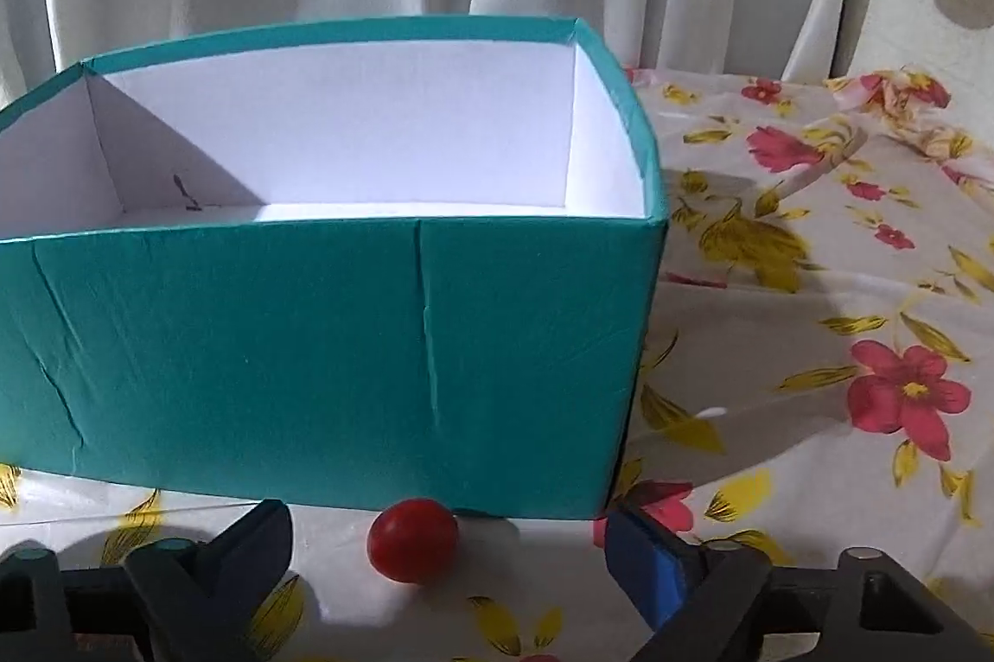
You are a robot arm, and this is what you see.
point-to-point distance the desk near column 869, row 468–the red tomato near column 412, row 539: 0.175 m
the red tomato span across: 0.026 m
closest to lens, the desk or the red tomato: The red tomato
